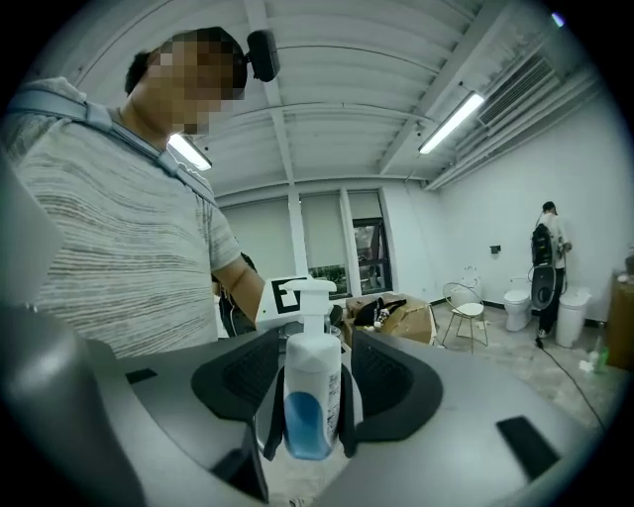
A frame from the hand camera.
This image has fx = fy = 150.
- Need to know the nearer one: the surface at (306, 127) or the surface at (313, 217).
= surface at (306, 127)
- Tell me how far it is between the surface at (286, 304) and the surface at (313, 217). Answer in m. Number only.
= 2.80
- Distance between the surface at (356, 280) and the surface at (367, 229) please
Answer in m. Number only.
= 1.11
